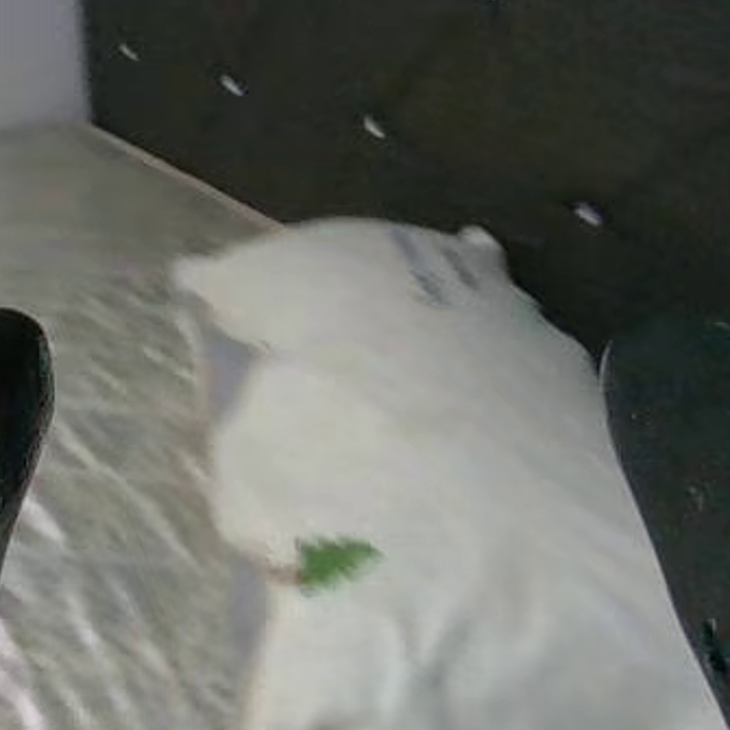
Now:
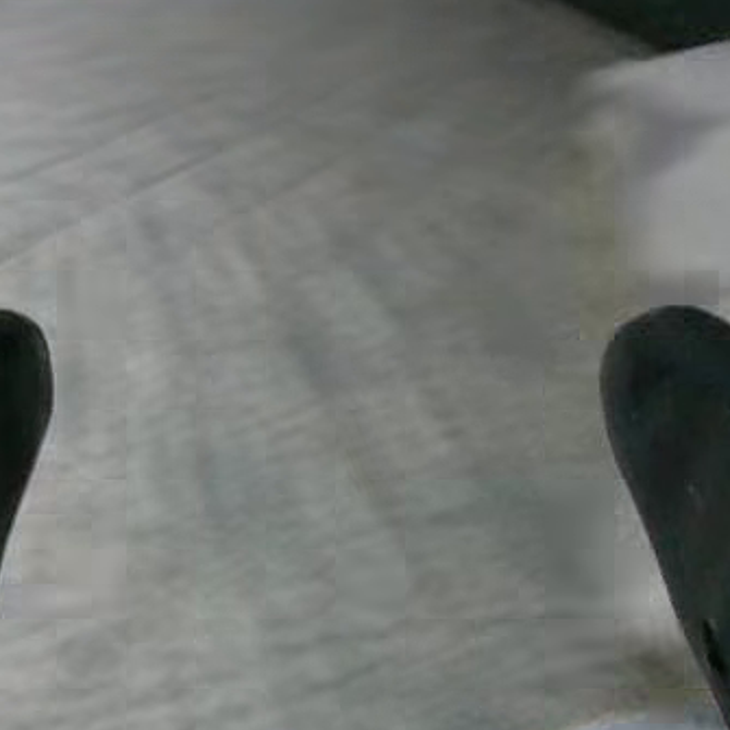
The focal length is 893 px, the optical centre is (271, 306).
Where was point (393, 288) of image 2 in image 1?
[14, 566]
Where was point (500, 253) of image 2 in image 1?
[113, 486]
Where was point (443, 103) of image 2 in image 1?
[44, 299]
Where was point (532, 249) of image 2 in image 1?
[142, 471]
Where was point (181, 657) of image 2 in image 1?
out of view
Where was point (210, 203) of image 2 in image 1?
out of view
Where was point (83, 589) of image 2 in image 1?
out of view
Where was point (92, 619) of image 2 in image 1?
out of view
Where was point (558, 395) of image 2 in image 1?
[178, 651]
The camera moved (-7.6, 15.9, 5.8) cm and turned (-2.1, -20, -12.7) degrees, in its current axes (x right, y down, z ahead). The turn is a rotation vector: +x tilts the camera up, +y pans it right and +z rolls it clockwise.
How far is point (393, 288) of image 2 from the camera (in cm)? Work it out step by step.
Same point in image 1: (14, 566)
Lens distortion: small
With the camera's turn undone = (14, 566) rotated by (2.1, 20, 12.7) degrees = (287, 494)
Disparity in y = 494 - 288 = 206 px
Pixels from centre = 494 - 306 = 188 px
Depth = (focal length * move down - pixels from centre * move ahead) / disparity = (893 * 15.9 - 188 * 5.8) / 206 = (14198.7 - 1090.4) / 206 = 13108.3 / 206 = 63.6 cm
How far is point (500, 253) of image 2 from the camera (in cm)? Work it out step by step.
Same point in image 1: (113, 486)
Lens distortion: small
With the camera's turn undone = (113, 486) rotated by (2.1, 20, 12.7) degrees = (393, 447)
Disparity in y = 447 - 253 = 194 px
Pixels from centre = 447 - 306 = 141 px
Depth = (focal length * move down - pixels from centre * move ahead) / disparity = (893 * 15.9 - 141 * 5.8) / 194 = (14198.7 - 817.8) / 194 = 13380.9 / 194 = 69.0 cm
